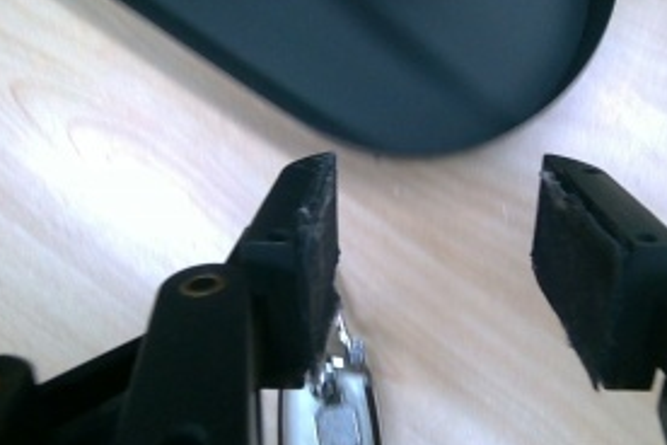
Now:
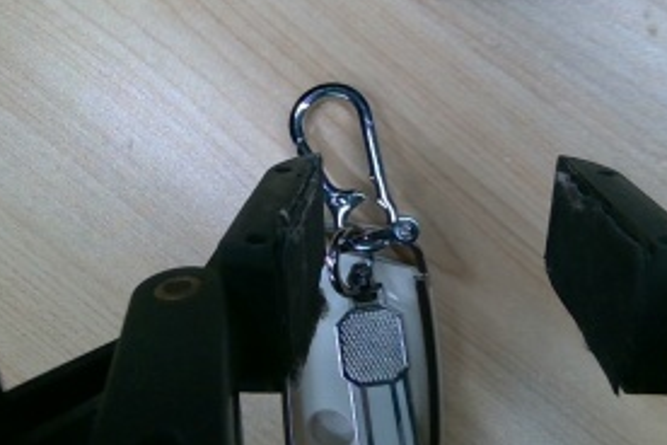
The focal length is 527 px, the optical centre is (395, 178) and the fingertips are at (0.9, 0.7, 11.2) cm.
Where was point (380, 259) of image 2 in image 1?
[342, 374]
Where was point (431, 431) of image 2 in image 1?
out of view
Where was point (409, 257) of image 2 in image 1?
[360, 370]
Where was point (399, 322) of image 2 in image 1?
[354, 415]
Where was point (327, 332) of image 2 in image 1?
[308, 420]
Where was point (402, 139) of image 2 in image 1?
[355, 292]
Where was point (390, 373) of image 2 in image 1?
out of view
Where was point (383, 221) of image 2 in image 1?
[342, 352]
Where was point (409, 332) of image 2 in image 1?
[361, 420]
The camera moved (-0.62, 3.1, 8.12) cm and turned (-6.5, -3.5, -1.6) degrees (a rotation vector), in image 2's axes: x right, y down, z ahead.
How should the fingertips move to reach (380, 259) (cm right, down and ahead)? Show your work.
In image 1: (342, 374)
Lens distortion: small
Corrected for the turn = (342, 374) rotated by (6.5, 3.5, 1.6) degrees = (371, 307)
Shift in y = 307 - 259 = 48 px
Pixels from centre = 307 - 178 = 129 px
Depth = (focal length * move down - pixels from centre * move ahead) / shift = (527 * 3.1 - 129 * 8.12) / 48 = (1633.7 - 1047.48) / 48 = 586.22 / 48 = 12.2 cm
Right of the camera = (x - centre x) * depth / focal length = (380 - 395) * 12.2 / 527 = -0.3 cm
Down from the camera = (y - centre y) * depth / focal length = (259 - 178) * 12.2 / 527 = 1.9 cm
From the fingertips = (right, down, depth) - fingertips = (-0.3, 1.9, 12.2) - (0.9, 0.7, 11.2) = (-1.2, 1.2, 1.0) cm
Between the fingers? maybe
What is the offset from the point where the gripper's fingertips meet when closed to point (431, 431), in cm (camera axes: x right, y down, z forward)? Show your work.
In image 1: out of view, so can't triangulate
Depth ~ 12.7 cm
Right of the camera = (x - centre x) * depth / focal length = (431 - 395) * 12.7 / 527 = 0.9 cm
Down from the camera = (y - centre y) * depth / focal length = (431 - 178) * 12.7 / 527 = 6.1 cm
From the fingertips = (right, down, depth) - fingertips = (0.9, 6.1, 12.7) - (0.9, 0.7, 11.2) = (0.0, 5.4, 1.5) cm
Between the fingers? no
